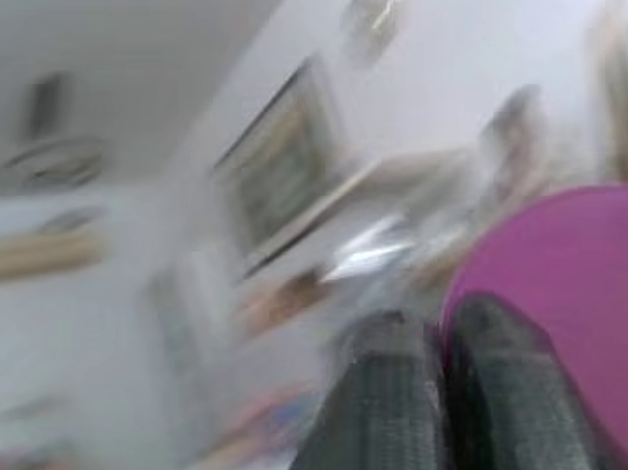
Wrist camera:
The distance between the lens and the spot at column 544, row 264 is 11.7cm.
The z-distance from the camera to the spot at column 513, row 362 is 7.0cm.
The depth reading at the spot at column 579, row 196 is 11.5cm.
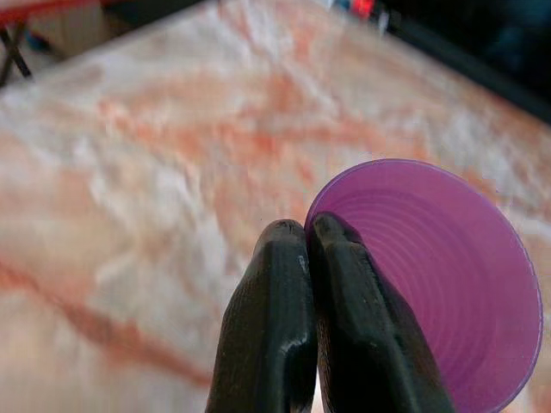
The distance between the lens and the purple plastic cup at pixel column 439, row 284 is 13.1cm.
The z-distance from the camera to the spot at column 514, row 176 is 53.6cm.
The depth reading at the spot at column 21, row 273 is 21.1cm.
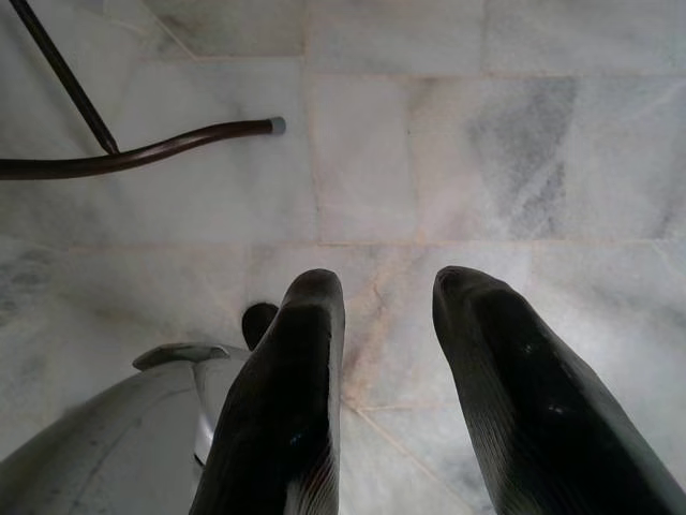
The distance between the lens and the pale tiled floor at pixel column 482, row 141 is 68.1cm.
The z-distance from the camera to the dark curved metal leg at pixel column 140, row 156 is 55.6cm.
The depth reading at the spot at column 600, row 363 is 65.4cm.
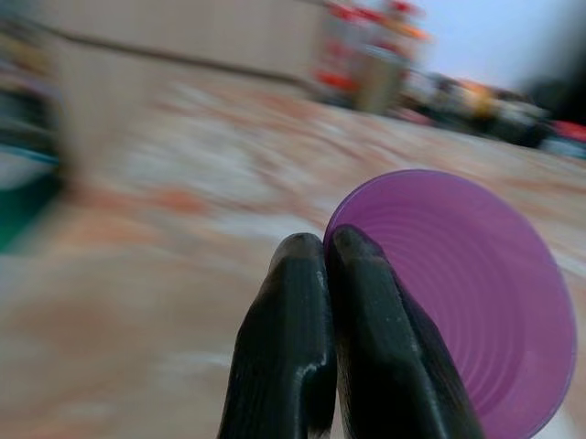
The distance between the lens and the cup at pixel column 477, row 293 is 13.1cm.
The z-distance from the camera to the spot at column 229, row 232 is 34.2cm.
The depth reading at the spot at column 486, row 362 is 12.1cm.
